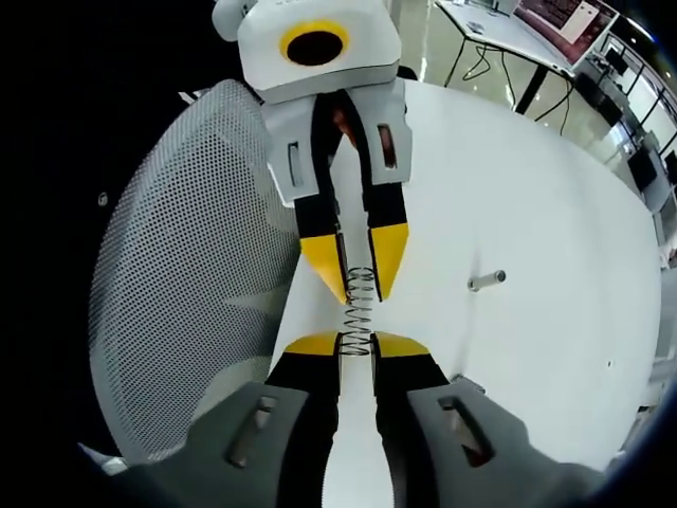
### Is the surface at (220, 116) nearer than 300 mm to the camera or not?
Yes

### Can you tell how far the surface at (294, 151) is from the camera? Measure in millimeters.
About 111 mm

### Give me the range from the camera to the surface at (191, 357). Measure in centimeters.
About 16.2 cm

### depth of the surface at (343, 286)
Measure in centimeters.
About 12.8 cm

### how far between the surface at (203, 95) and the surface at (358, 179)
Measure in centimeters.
About 21.0 cm

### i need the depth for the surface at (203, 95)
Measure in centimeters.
About 13.0 cm

